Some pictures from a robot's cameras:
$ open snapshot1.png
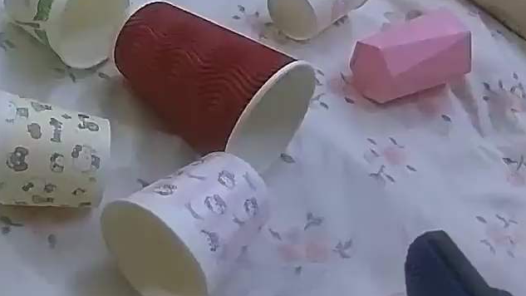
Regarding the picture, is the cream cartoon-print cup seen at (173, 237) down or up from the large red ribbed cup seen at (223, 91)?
Down

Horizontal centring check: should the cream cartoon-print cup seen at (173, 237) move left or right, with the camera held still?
Right

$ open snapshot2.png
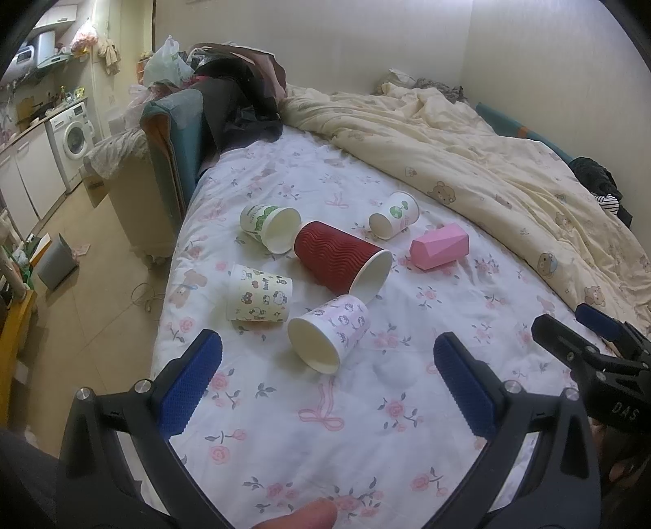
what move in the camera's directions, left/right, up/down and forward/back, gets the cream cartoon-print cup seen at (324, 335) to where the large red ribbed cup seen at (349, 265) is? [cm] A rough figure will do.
3 cm right; 6 cm up; 7 cm forward

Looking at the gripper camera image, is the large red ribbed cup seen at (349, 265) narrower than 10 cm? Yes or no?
Yes

